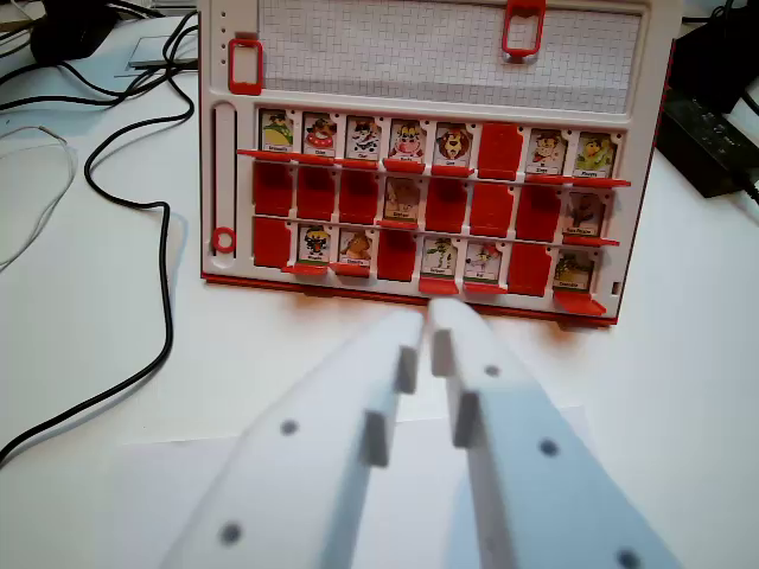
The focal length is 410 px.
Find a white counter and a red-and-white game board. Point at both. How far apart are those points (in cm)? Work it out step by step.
White counter: at (95, 356), depth ≈ 28.9 cm
Red-and-white game board: at (427, 71), depth ≈ 27.2 cm
Difference across the image ≈ 30.0 cm
Depth difference = 28.9 − 27.2 = 1.7 cm
Straight-line distance = √(difference across the image² + depth difference²) = √(30.0² + 1.7²) = 30.0 cm
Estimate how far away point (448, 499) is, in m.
0.236
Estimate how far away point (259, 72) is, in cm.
28.2
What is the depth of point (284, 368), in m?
0.283
